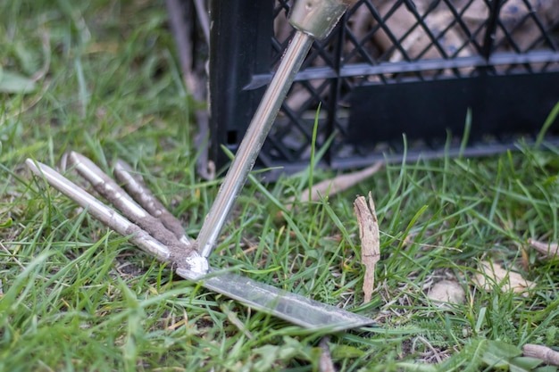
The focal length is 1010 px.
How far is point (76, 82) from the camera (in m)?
0.759
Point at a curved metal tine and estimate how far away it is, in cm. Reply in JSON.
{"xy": [100, 210], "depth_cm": 58.6}
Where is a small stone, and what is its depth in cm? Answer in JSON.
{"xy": [446, 293], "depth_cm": 60.3}
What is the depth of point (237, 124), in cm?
64.9
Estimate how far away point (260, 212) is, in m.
0.640
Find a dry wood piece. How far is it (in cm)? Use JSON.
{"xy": [368, 241], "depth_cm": 58.7}
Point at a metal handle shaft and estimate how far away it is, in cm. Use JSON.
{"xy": [253, 142], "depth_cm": 56.4}
